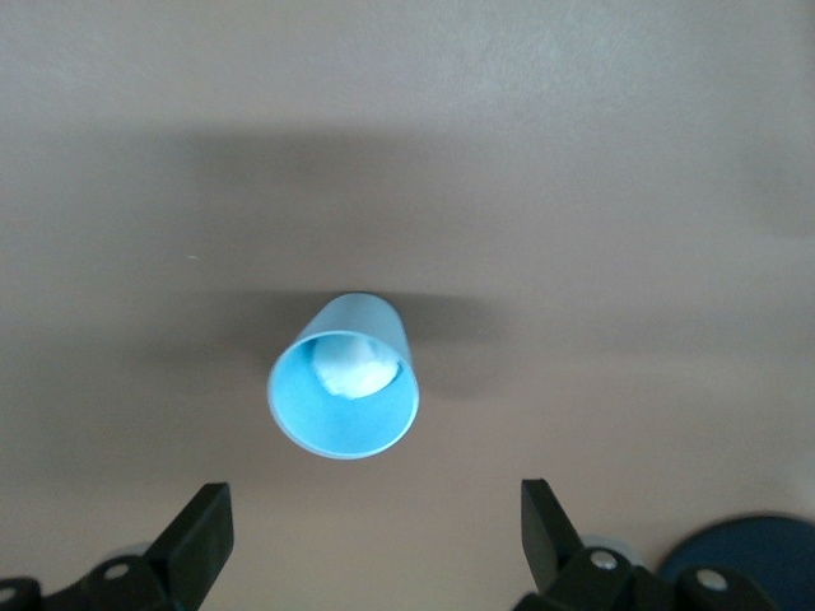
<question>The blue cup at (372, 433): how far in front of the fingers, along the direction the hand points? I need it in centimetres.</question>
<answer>Around 11.3 cm to go.</answer>
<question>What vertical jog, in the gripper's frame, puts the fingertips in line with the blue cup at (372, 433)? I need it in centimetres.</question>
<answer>Move 2.5 cm down.</answer>
